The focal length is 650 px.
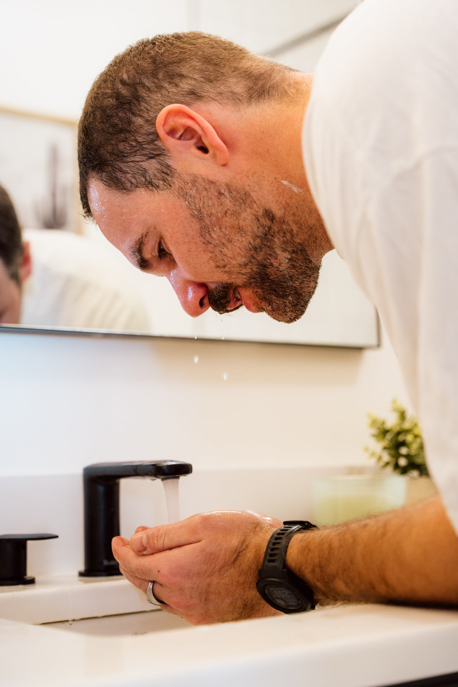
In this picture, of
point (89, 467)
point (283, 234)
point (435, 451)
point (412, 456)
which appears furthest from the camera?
point (412, 456)

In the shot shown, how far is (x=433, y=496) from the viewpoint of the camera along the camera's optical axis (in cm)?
59

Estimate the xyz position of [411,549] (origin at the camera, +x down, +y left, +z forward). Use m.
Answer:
(0.17, -0.15, 0.53)

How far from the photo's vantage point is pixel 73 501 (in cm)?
103

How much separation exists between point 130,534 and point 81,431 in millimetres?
185

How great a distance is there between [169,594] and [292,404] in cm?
60

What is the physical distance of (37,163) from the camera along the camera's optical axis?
1.02m

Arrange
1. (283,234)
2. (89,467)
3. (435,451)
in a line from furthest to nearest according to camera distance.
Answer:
(89,467), (283,234), (435,451)

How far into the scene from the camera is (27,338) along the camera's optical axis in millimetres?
1037

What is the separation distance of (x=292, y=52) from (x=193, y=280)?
669mm

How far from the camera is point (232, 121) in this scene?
80 centimetres

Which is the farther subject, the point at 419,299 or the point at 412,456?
the point at 412,456

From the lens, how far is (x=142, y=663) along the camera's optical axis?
1.30 feet

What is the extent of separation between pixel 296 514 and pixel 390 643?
0.81 m

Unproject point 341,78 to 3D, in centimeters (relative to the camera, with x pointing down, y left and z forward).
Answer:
(-21, -9, 52)

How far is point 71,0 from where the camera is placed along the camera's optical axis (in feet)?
3.58

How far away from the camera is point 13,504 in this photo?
38.7 inches

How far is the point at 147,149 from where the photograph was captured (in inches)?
32.6

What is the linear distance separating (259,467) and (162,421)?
0.20m

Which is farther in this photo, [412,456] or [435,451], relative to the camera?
[412,456]

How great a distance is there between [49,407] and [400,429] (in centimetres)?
66

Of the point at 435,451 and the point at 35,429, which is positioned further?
the point at 35,429

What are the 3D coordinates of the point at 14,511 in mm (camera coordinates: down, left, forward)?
(254, 323, 983)
